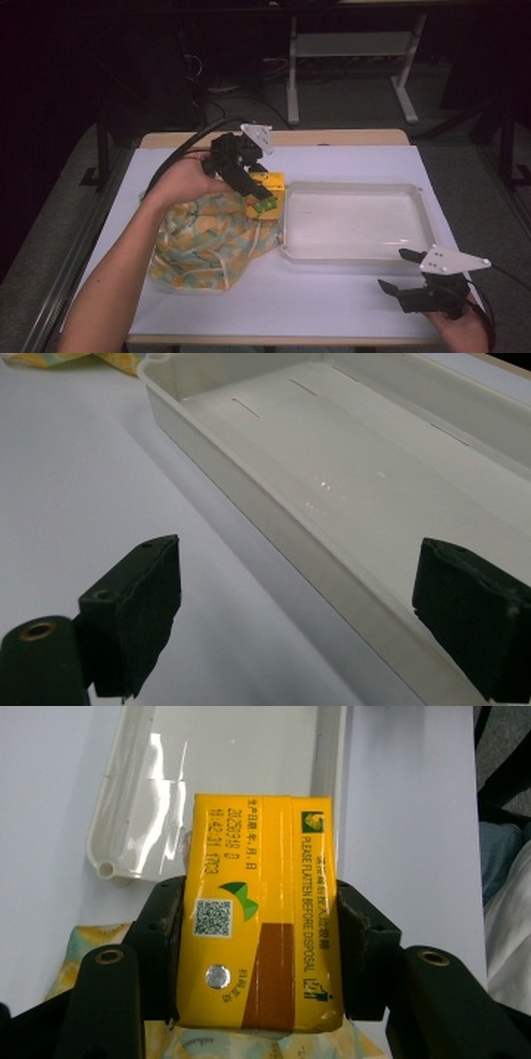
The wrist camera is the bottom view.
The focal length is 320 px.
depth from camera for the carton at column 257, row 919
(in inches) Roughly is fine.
~3 inches
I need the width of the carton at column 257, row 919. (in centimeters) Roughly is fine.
~4 centimeters
